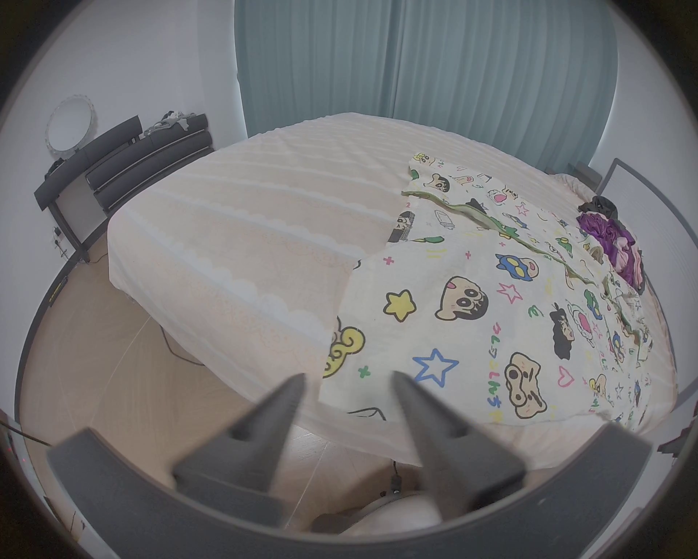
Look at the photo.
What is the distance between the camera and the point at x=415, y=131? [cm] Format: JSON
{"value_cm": 66.7}

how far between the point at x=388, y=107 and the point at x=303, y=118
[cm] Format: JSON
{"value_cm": 78.0}

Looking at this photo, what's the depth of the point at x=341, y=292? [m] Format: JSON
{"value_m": 0.140}

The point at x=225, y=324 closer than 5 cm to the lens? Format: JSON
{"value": false}

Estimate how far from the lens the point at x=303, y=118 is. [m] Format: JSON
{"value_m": 1.378}

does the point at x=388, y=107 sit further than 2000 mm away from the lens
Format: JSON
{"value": false}

